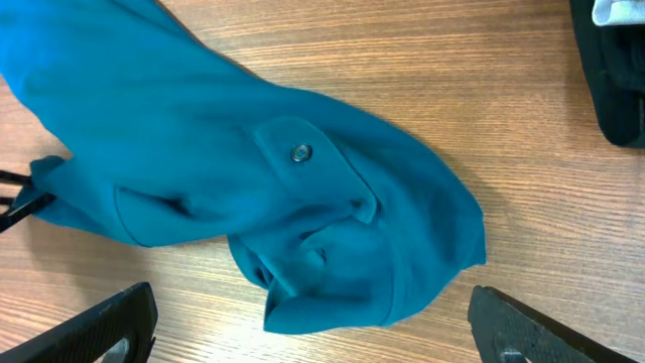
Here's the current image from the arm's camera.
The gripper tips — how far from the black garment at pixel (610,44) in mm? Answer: 254 mm.
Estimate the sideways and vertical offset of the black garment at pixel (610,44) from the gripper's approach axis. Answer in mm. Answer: Right: 188 mm, up: 64 mm.
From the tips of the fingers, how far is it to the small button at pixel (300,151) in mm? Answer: 98 mm.
